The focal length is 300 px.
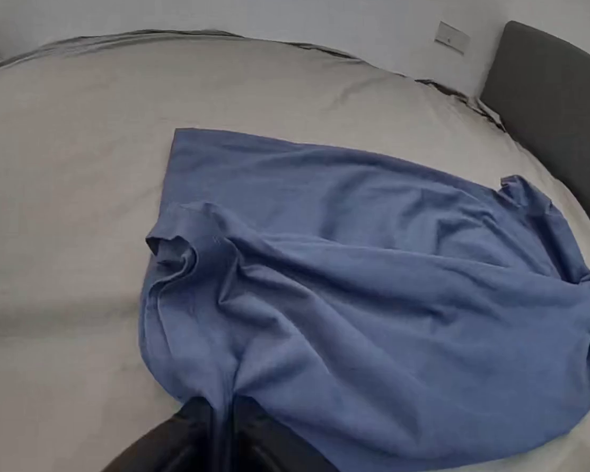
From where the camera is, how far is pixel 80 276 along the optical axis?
154mm

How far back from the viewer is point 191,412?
3.24 inches

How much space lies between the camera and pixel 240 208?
0.770 ft

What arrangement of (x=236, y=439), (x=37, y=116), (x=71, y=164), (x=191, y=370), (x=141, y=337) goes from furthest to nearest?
(x=37, y=116) → (x=71, y=164) → (x=141, y=337) → (x=191, y=370) → (x=236, y=439)

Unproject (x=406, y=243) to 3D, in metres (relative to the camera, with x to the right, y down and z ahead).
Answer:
(0.096, 0.005, 0.251)

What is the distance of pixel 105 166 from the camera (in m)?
0.241

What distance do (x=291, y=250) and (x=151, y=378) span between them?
10.5cm

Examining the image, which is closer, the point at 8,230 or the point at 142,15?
the point at 8,230

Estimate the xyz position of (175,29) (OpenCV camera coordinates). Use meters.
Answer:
(-0.398, -0.805, 0.925)

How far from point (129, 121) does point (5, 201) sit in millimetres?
184

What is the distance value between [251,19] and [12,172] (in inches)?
42.19

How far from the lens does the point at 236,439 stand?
77 millimetres

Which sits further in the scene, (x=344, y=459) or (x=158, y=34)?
(x=158, y=34)

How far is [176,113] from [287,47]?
0.798 metres

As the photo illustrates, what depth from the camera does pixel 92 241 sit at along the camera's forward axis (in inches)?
6.94

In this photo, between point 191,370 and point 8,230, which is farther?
point 8,230

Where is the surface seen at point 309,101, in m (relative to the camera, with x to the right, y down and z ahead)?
(0.034, -0.231, 0.493)

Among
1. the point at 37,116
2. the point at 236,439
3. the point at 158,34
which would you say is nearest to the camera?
the point at 236,439

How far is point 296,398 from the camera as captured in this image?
0.371ft

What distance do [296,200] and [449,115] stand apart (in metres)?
0.763

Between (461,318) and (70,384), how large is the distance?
0.809 ft

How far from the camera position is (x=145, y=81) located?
1.447ft

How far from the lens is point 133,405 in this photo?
11.4 centimetres
